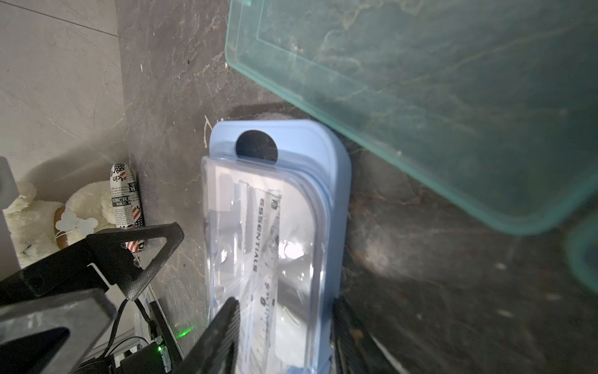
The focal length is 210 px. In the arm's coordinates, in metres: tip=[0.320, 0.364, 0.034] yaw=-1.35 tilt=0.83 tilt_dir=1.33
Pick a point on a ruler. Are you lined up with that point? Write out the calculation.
Ruler: pixel (258, 300)
Where the gripper would land, going straight down: (289, 306)
Gap right in the picture ≈ -0.022 m
Gap up in the picture ≈ -0.007 m, after correcting for the viewing angle (in raw pixels, the point is above the landing spot)
Picture right, in the arm's axes = (cos(yaw), sin(yaw)) = (cos(-1.35), sin(-1.35)) = (0.219, -0.976)
Picture up, in the arm's axes = (-sin(yaw), cos(yaw)) = (0.976, 0.219)
Move = gap right × picture right + gap up × picture up = -0.022 × (0.219, -0.976) + (-0.007) × (0.976, 0.219) = (-0.012, 0.020) m
New position = tip + move = (0.320, 0.364) + (-0.012, 0.020) = (0.308, 0.384) m
Length of the move = √((-0.012)² + 0.020²) = 0.023 m
Lined up (within 0.02 m)? 0.023 ≥ 0.02, so no
